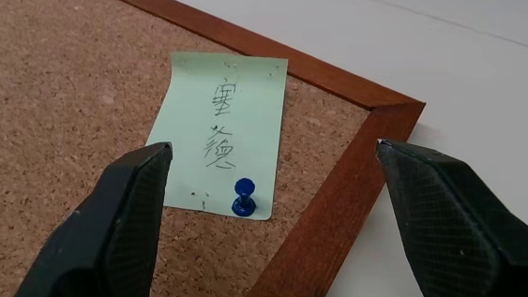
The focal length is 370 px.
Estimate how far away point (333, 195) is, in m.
0.129
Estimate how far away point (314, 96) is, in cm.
16.8
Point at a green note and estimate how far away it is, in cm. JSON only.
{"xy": [220, 112], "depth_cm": 15.7}
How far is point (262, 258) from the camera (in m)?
0.113
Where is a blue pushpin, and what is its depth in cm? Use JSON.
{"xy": [244, 206], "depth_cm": 12.4}
